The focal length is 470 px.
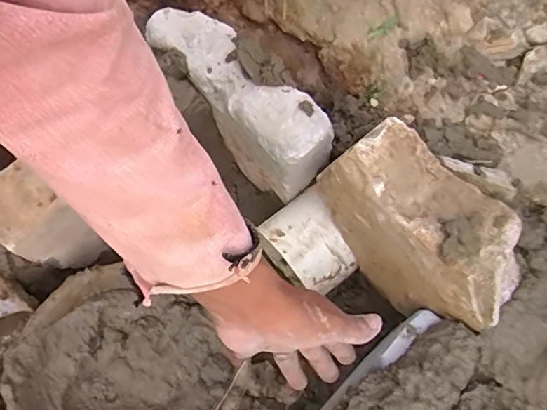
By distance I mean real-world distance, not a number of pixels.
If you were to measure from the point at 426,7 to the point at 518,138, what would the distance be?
0.595 feet

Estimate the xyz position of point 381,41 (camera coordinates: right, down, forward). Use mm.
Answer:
(123, -185, 534)

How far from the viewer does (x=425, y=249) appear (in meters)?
0.412

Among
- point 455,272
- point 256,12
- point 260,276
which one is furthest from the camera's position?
point 256,12

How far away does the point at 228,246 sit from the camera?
28.9 centimetres

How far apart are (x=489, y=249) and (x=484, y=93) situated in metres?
0.227

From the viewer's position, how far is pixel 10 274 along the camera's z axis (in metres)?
0.538

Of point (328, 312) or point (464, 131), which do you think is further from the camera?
point (464, 131)

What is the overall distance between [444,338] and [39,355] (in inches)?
16.91

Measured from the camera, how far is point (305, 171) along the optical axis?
54.7 centimetres

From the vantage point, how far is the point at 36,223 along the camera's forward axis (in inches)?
19.36

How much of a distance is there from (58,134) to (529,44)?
529mm

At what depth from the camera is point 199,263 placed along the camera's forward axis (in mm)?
283

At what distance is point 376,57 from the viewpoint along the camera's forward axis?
0.541m

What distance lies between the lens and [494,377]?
410 mm

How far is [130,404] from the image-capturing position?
540 mm

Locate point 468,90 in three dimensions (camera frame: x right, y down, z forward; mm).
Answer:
(221, -130, 535)

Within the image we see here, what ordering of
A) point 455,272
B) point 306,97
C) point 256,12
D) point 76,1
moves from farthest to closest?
point 256,12
point 306,97
point 455,272
point 76,1

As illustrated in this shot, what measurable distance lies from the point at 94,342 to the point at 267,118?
331 mm

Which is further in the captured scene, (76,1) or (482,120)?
(482,120)

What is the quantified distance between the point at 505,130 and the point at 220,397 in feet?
1.402

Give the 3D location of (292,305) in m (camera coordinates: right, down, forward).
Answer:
(0.013, 0.070, 0.332)

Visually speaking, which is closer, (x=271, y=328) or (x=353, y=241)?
(x=271, y=328)
